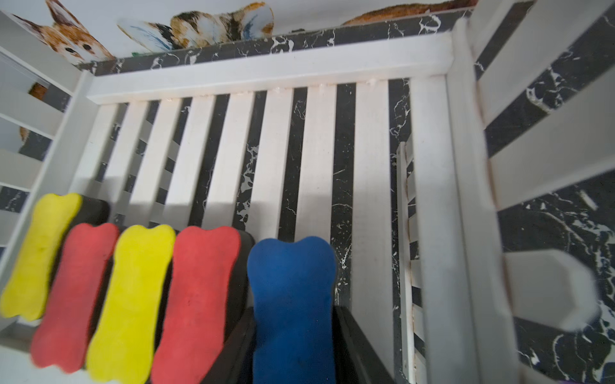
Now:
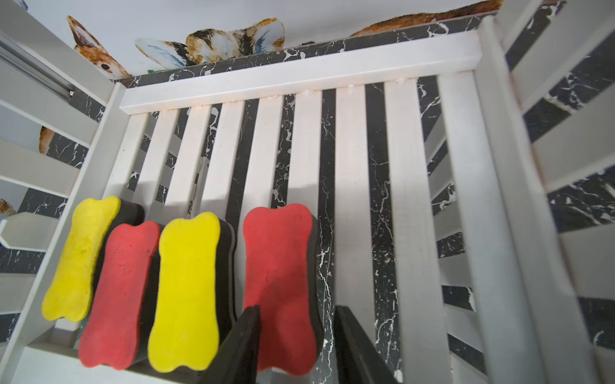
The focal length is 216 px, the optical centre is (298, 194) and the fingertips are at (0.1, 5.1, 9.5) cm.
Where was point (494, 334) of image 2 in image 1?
[437, 346]
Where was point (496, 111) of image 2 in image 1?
[462, 120]
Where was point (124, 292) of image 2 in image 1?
[78, 295]
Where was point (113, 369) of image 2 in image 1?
[63, 372]
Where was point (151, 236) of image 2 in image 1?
[108, 240]
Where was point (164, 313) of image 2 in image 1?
[107, 324]
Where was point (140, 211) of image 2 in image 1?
[105, 207]
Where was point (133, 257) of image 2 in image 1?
[89, 260]
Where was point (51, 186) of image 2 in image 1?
[11, 180]
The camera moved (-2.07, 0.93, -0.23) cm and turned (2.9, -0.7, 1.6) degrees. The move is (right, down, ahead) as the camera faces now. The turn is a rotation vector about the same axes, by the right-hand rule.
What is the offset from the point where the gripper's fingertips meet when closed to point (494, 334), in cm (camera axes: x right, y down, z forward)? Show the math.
In image 1: (437, 346)
Lens distortion: small
Corrected for the turn = (437, 346) rotated by (-2.9, 0.7, -1.6) degrees = (451, 360)
Parallax in x = 451 − 494 = -43 px
Pixels from centre = 451 − 298 = 153 px
Depth = (focal length × move right − pixels from centre × move ahead) ÷ parallax = (216 × (-2.07) − 153 × (-0.23)) ÷ (-43) = (-447.12 − (-35.19)) ÷ (-43) = -411.93 ÷ (-43) = 9.6 cm
Right of the camera ≈ 8.8 cm
Down from the camera ≈ 5.8 cm
From the fingertips = (right, down, depth) − fingertips = (8.8, 5.8, 9.6) − (0.1, 5.1, 9.5) = (8.7, 0.7, 0.1) cm
Between the fingers? no
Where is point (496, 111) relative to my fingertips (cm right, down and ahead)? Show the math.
In image 1: (462, 120)
Lens distortion: small
Corrected for the turn = (462, 120) rotated by (-2.9, 0.7, -1.6) degrees = (461, 127)
Parallax in x = 461 − 496 = -35 px
Pixels from centre = 461 − 298 = 163 px
Depth = (focal length × move right − pixels from centre × move ahead) ÷ parallax = (216 × (-2.07) − 163 × (-0.23)) ÷ (-35) = (-447.12 − (-37.49)) ÷ (-35) = -409.63 ÷ (-35) = 11.7 cm
Right of the camera ≈ 10.8 cm
Down from the camera ≈ -4.2 cm
From the fingertips = (right, down, depth) − fingertips = (10.8, -4.2, 11.7) − (0.1, 5.1, 9.5) = (10.7, -9.3, 2.2) cm
Between the fingers? no
